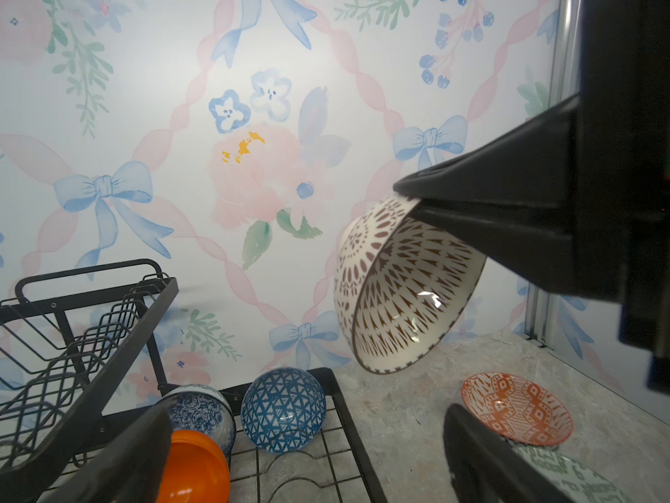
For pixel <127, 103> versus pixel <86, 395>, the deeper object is pixel <127, 103>.
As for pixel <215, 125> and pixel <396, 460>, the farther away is pixel <215, 125>.
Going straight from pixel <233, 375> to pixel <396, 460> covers 32.1 centimetres.
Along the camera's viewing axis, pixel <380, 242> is 12.9 centimetres out.
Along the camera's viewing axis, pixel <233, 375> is 53.0 centimetres out.
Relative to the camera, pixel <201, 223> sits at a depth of 46.5 centimetres.
